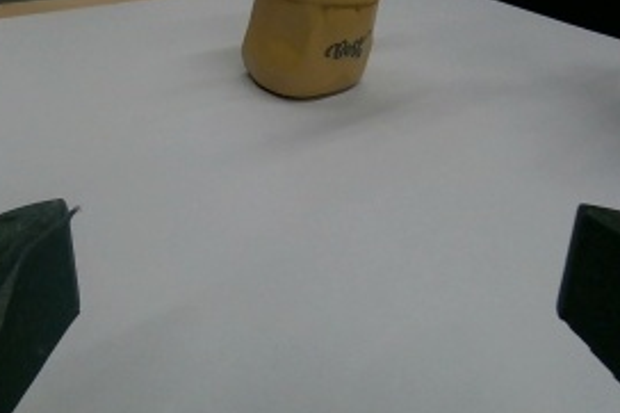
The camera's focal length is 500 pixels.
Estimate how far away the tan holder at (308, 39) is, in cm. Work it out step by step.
True span ≈ 7.3 cm
Edge pixels: (255, 11), (371, 36)
Span in pixels = √((371 - 255)² + (36 - 11)²) = 119 px
Distance from the camera = focal length · true span / span in pixels = 500 · 7.3 / 119 = 30.7 cm
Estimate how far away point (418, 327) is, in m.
0.180
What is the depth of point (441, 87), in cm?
34.9
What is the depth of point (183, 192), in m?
0.228
